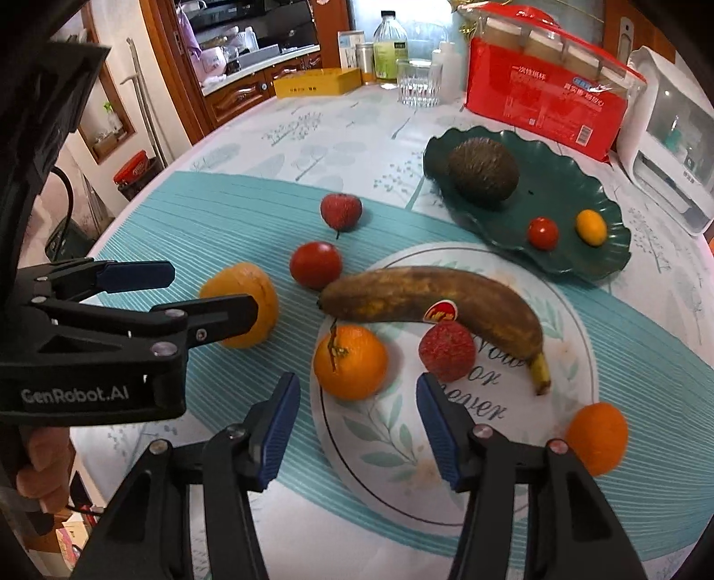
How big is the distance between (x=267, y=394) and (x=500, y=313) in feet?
0.491

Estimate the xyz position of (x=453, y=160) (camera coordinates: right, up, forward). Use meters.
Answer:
(0.082, 0.126, 0.201)

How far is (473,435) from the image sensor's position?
2.92 inches

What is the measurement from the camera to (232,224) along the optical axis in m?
0.245

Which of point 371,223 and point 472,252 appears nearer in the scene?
point 472,252

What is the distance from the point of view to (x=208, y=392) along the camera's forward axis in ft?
0.530

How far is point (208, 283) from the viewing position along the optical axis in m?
0.141

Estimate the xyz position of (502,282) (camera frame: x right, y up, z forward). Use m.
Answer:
(0.109, 0.019, 0.186)

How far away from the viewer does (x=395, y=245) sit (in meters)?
0.211

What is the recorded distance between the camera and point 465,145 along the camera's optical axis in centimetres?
19.1

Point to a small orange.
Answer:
[598, 437]

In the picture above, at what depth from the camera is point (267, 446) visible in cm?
7.4

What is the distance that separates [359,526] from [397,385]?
0.089 m

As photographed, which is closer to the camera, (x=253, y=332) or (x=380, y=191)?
(x=253, y=332)

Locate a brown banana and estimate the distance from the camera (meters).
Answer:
(429, 297), 0.151 meters

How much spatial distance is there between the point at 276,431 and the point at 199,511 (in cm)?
12.4

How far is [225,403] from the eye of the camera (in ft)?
0.516

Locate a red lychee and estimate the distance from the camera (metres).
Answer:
(446, 351), 0.137 metres

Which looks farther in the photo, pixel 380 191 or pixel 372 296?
pixel 380 191

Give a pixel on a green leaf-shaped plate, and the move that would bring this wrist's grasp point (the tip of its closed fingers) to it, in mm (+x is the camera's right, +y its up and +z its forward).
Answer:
(558,188), offset (234, 176, 104)

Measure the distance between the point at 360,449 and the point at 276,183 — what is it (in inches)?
10.76

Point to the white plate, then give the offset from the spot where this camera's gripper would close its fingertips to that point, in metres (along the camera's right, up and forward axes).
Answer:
[393, 446], offset (0.019, -0.042, 0.009)

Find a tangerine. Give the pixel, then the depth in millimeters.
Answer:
(350, 362), 132 millimeters
